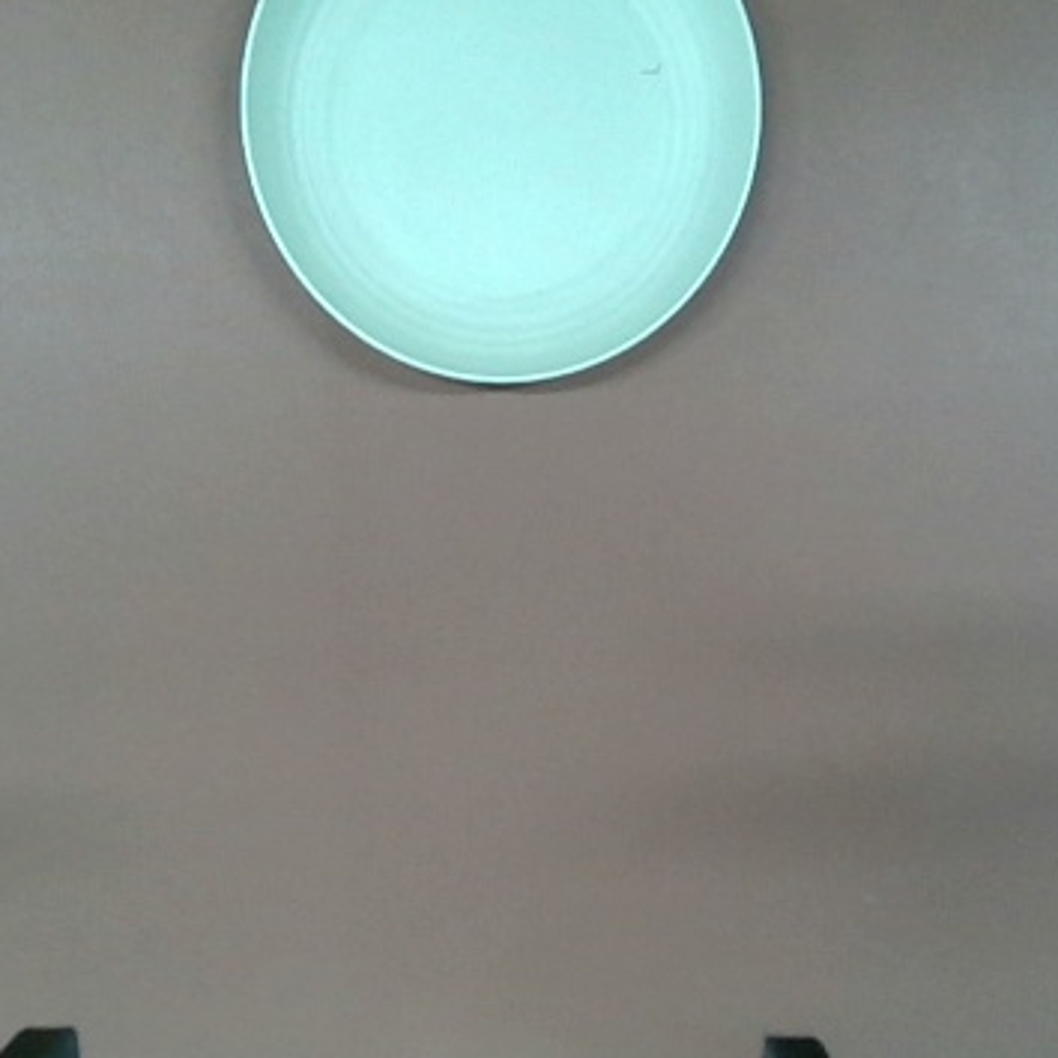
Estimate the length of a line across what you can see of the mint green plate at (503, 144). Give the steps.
Actual span ≈ 22.6 cm
Edges: (243, 152), (757, 152)
Span in pixels = 757 − 243 = 514 px
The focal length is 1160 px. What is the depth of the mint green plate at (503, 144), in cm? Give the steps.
Depth = focal length × actual span / span in pixels = 1160 × 22.6 / 514 = 51.0 cm
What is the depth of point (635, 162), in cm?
52.3
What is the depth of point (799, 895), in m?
0.61
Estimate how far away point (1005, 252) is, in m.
0.54
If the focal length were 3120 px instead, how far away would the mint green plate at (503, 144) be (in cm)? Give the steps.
Depth = focal length × actual span / span in pixels = 3120 × 22.6 / 514 = 137.2 cm
